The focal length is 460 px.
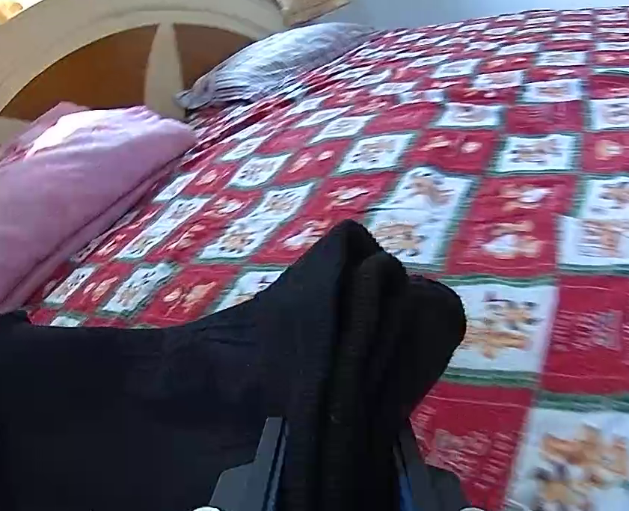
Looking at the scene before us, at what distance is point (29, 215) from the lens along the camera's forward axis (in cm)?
64.4

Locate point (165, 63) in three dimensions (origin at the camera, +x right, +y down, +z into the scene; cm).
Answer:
(-45.9, -60.3, 128.6)

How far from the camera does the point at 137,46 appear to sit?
120.1cm

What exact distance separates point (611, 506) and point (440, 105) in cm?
53.9

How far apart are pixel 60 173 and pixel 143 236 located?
23.6 cm

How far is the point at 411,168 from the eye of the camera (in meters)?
0.474

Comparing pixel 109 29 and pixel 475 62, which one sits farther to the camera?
pixel 109 29

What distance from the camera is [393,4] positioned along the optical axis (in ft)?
6.927

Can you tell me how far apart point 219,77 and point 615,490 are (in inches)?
51.52

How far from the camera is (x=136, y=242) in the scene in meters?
0.620

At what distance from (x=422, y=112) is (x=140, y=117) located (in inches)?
23.22

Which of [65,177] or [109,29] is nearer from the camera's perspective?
[65,177]

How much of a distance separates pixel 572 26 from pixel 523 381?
956 mm

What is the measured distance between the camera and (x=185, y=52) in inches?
52.60

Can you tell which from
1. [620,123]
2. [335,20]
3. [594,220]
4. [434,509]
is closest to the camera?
[434,509]

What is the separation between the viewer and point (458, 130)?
0.515 metres

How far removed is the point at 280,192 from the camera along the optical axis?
0.562 metres

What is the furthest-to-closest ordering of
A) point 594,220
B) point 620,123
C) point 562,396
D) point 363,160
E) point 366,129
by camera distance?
1. point 366,129
2. point 363,160
3. point 620,123
4. point 594,220
5. point 562,396

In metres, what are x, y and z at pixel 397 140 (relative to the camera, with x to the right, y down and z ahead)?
(0.100, -0.143, 0.547)

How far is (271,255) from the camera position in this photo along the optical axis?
17.05 inches

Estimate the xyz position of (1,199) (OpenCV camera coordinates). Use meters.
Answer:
(-0.521, -0.109, 0.638)

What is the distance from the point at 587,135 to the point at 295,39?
1.088m

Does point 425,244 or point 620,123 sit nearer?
point 425,244
